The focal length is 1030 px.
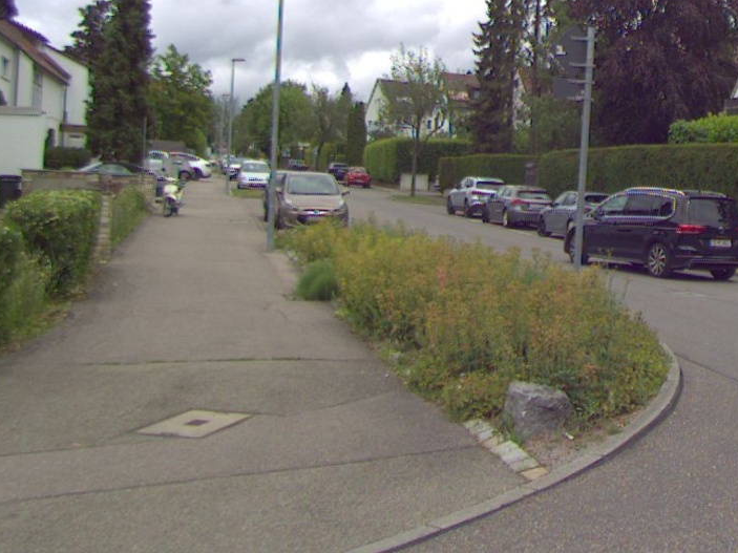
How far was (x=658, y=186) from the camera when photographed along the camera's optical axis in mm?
30114

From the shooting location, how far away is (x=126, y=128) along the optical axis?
52.3 m

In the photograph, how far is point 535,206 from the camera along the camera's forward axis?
114ft

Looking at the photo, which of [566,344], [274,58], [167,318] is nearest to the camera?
[566,344]

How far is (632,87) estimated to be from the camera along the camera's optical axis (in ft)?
171

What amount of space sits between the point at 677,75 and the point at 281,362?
4500 centimetres

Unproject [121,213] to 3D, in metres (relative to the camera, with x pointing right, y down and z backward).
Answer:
(-5.72, -1.51, -26.43)

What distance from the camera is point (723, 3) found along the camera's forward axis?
5051 centimetres

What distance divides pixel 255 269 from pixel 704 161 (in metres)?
14.9

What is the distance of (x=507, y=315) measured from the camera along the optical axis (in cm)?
824

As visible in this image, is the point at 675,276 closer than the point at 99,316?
No

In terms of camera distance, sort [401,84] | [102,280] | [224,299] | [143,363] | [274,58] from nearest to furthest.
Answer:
[143,363] → [224,299] → [102,280] → [274,58] → [401,84]

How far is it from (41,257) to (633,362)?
310 inches

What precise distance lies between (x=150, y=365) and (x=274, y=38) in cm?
1354

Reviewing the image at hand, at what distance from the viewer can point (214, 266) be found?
18.0m

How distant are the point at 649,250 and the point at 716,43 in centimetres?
3614

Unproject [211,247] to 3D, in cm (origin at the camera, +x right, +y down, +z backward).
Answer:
(-295, -59, -2135)

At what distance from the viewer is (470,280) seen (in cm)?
990

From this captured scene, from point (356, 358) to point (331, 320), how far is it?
2.52m

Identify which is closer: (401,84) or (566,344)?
(566,344)

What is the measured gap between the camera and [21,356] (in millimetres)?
9946

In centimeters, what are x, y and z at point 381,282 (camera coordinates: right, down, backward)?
(17, 6, -1131)

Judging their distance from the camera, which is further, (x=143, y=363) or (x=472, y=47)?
(x=472, y=47)
